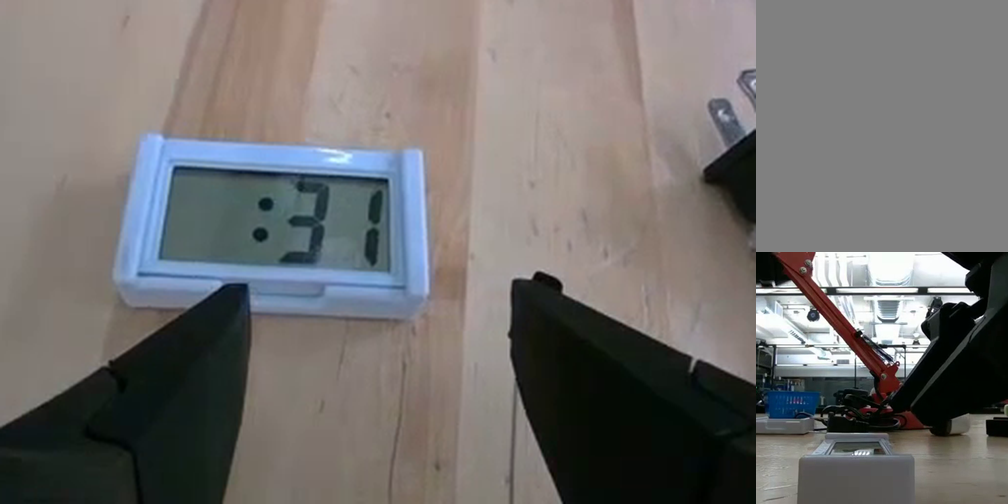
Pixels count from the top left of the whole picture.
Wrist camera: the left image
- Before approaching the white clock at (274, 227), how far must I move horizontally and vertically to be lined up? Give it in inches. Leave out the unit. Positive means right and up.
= [-0.9, 0.1]
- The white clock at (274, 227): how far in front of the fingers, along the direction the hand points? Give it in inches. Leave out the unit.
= 1.3
